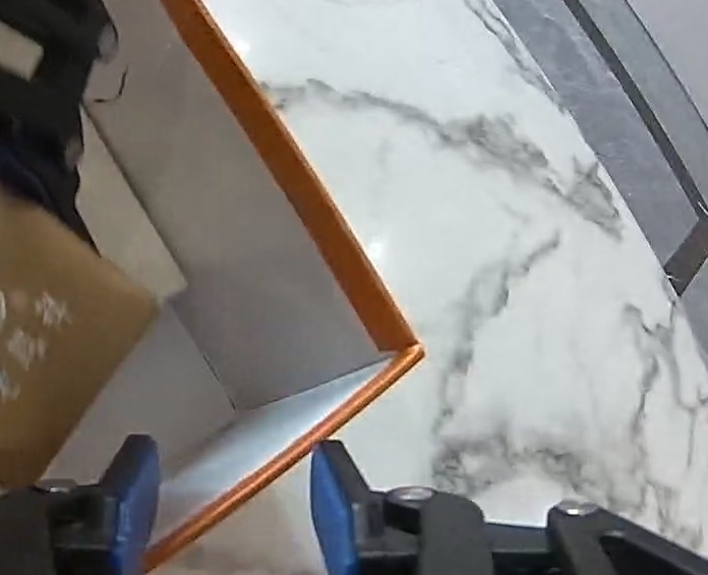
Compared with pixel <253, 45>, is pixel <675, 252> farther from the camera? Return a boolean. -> true
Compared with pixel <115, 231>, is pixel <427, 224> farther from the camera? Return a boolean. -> true
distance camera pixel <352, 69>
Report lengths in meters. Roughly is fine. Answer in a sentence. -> Pixel <352, 69> sits about 0.39 meters away.
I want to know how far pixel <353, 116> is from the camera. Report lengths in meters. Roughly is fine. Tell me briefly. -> Close to 0.38 meters.
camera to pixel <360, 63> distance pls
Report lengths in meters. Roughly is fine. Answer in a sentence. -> It's about 0.40 meters away.
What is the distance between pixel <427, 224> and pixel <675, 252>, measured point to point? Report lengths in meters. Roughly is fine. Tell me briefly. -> Just about 0.94 meters.
